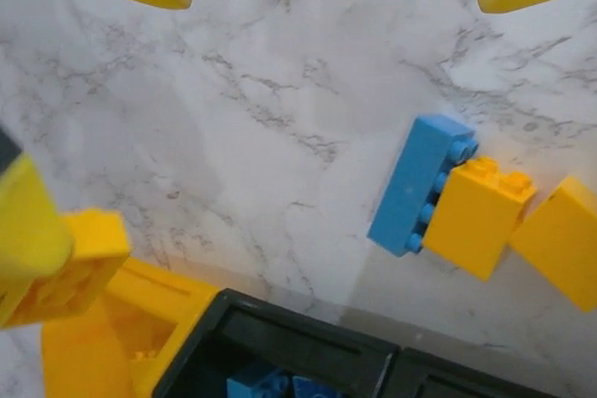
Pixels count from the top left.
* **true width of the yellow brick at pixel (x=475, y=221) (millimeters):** 32
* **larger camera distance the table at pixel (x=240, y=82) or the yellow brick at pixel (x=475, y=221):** table
